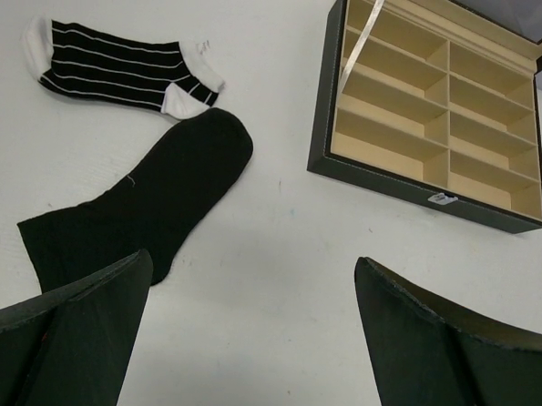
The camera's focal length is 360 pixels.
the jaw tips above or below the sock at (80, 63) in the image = below
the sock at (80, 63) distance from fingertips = 32.7 cm
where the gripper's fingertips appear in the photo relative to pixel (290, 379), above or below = above
